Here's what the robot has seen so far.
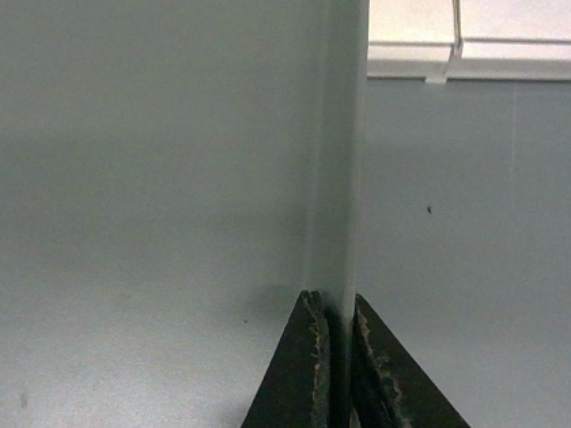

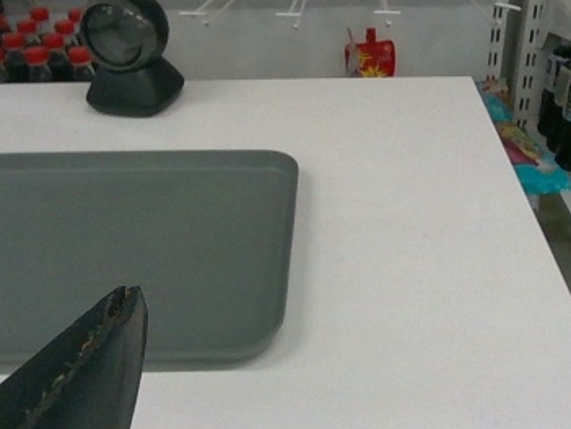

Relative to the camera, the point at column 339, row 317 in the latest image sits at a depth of 45.7 centimeters.
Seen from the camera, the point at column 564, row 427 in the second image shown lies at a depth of 37.2 centimeters.
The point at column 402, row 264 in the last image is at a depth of 50.0 centimeters.
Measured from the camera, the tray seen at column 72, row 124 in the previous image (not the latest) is 12.1 centimeters away.
